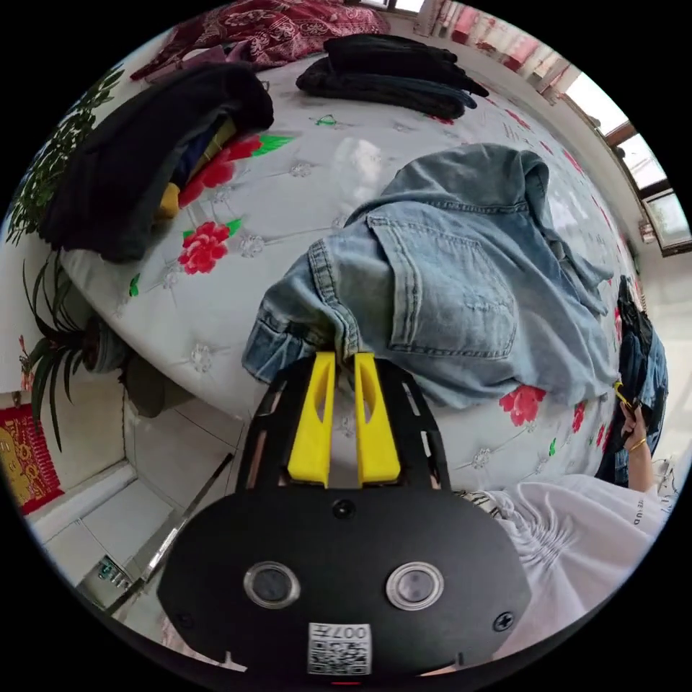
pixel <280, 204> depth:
10.3 in
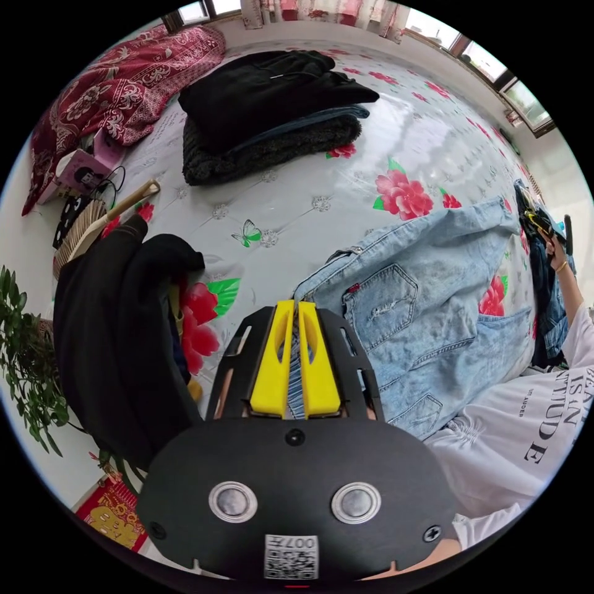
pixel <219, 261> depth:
14.0 in
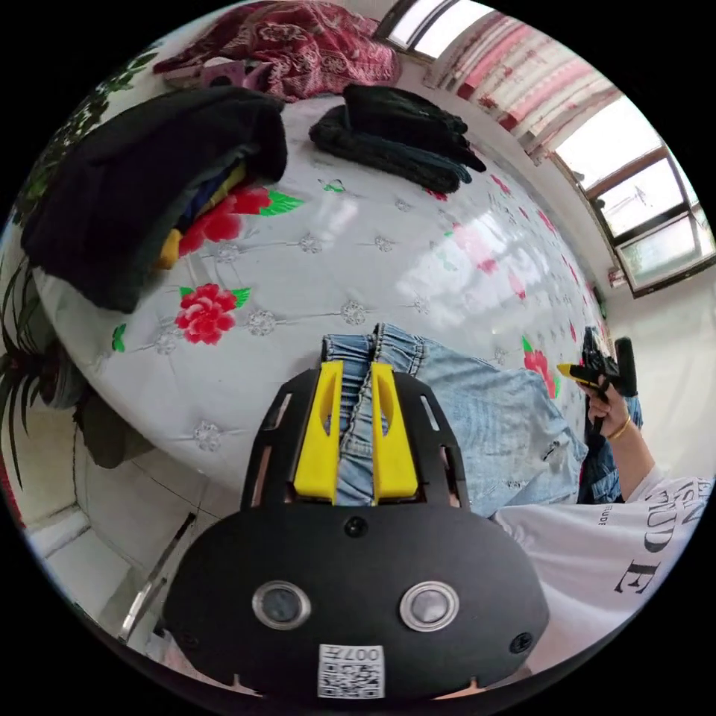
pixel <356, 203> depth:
15.0 in
